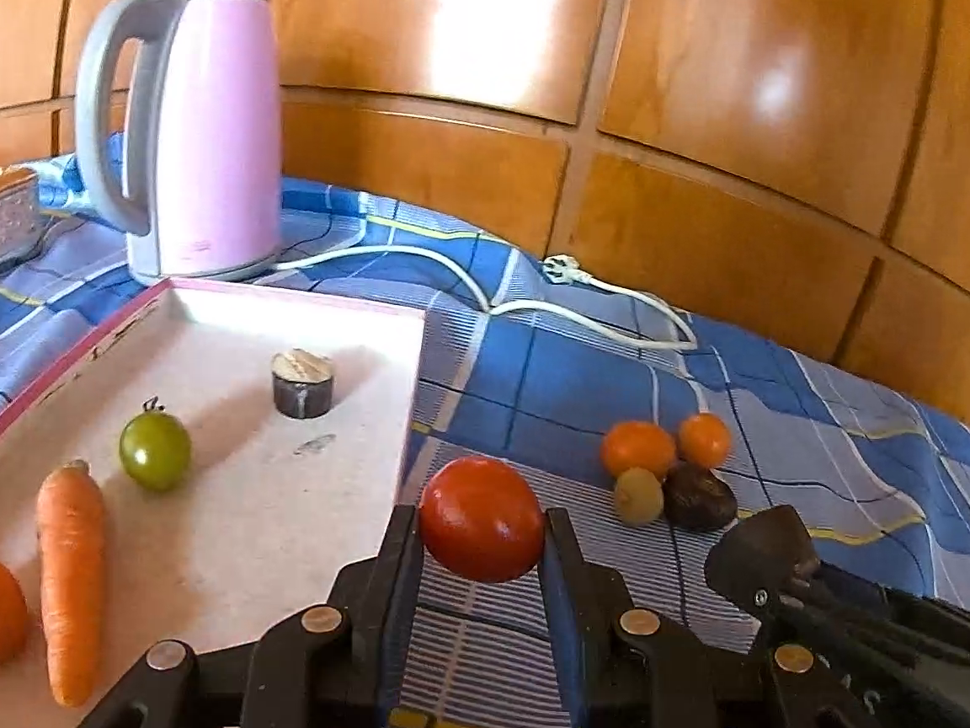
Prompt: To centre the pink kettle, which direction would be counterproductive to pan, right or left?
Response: right

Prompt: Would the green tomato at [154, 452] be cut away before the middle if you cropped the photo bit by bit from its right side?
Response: no

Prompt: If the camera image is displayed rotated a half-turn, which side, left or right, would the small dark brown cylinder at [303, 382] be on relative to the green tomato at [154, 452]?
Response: left

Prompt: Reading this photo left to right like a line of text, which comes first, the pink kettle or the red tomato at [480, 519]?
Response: the pink kettle

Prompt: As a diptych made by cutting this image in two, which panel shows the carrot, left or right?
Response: left

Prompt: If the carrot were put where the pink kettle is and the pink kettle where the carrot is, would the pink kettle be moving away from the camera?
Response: no

